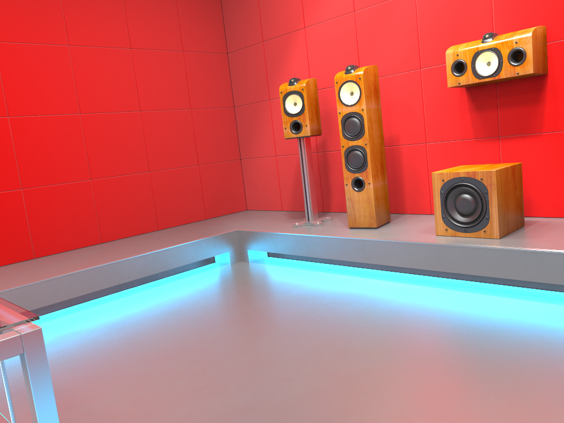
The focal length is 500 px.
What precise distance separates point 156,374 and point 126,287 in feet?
4.99

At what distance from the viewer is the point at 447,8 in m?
3.20

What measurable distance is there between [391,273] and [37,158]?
101 inches

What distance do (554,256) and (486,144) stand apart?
1.11 metres

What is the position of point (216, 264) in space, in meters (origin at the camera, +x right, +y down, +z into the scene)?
(-0.50, 0.41, 3.88)

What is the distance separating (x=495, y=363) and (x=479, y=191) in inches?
42.2

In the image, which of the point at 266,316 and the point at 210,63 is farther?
the point at 210,63

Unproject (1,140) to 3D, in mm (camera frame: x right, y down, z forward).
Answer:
(-1903, -485, 3440)

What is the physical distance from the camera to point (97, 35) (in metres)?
3.89

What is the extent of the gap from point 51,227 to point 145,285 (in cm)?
84

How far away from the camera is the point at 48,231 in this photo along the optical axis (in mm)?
3659

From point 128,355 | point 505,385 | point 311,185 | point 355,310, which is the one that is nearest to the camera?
point 505,385

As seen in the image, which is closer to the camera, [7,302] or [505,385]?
[7,302]

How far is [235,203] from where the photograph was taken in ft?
15.9

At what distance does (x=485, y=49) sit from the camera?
112 inches

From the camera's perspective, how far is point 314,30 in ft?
13.1

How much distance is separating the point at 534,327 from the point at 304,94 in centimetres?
211

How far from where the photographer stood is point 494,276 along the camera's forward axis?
246 cm

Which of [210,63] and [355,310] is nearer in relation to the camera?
[355,310]

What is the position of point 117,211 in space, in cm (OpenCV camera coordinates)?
(-131, 0, 403)

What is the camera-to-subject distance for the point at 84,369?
2172mm

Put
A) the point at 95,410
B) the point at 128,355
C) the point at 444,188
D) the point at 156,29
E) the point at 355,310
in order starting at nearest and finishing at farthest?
the point at 95,410 < the point at 128,355 < the point at 355,310 < the point at 444,188 < the point at 156,29

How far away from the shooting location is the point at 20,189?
353cm
